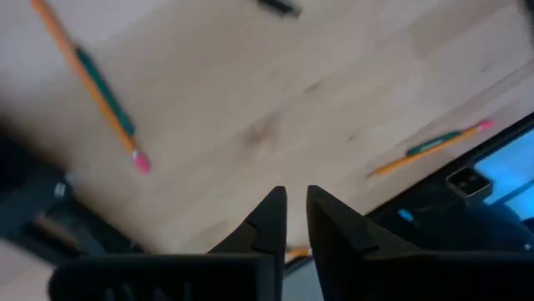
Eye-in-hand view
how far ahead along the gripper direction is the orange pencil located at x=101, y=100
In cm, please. The orange pencil located at x=101, y=100: 15.9 cm.
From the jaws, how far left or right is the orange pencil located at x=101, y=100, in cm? Looks like 17.0 cm to the left.
